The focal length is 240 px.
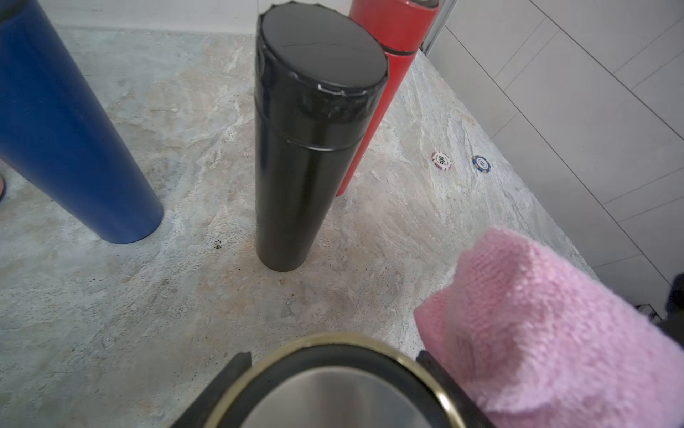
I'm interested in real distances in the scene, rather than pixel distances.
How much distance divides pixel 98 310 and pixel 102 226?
0.074 meters

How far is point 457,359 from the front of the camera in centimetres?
9.1

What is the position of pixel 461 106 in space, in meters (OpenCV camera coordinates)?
(0.302, -0.255, 0.555)

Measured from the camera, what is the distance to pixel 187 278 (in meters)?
0.251

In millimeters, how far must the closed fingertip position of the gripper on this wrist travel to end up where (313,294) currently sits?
186

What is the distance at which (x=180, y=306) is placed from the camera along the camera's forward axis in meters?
0.239

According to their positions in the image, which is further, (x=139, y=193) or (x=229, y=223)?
(x=229, y=223)

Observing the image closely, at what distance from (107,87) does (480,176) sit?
0.613 m

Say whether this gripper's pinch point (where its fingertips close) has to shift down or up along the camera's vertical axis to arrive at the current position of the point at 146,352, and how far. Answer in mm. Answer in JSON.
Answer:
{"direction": "down", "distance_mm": 58}

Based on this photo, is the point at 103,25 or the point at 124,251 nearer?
the point at 124,251

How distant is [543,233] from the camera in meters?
0.439

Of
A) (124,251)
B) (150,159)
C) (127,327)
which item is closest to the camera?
(127,327)

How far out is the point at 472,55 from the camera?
0.572m

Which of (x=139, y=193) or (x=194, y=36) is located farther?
(x=194, y=36)

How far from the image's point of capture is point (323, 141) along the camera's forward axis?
0.116m

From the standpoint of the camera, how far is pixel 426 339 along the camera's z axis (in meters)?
0.110

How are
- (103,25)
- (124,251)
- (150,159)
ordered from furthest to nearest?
(103,25) > (150,159) > (124,251)

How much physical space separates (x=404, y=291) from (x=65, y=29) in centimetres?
59.5

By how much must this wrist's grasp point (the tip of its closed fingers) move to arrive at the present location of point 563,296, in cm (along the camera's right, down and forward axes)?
(7.3, -2.9, -2.0)

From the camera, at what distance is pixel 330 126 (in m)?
0.109

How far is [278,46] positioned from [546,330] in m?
0.132

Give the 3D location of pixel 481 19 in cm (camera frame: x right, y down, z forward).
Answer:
(33.6, -42.9, 53.7)

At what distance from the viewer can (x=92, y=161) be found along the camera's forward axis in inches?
6.64

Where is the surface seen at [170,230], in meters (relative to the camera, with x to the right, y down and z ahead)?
(-0.180, 0.007, 0.267)

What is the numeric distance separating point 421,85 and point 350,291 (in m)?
0.489

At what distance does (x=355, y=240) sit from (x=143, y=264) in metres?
0.238

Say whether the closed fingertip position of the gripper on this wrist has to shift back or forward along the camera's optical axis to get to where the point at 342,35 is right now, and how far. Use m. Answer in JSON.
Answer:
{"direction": "forward", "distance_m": 0.019}
